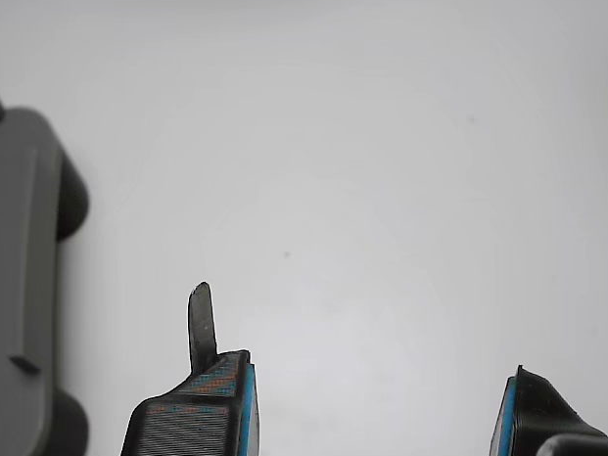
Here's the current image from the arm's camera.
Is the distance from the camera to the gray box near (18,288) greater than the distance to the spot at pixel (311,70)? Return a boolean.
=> False
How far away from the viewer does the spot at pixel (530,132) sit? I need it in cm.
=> About 33.1 centimeters
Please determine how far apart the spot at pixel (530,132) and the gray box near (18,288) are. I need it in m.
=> About 0.256 meters
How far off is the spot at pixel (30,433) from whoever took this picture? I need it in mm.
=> About 222 millimeters
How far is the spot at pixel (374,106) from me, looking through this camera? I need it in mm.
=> About 342 millimeters
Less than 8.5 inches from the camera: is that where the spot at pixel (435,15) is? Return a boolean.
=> False
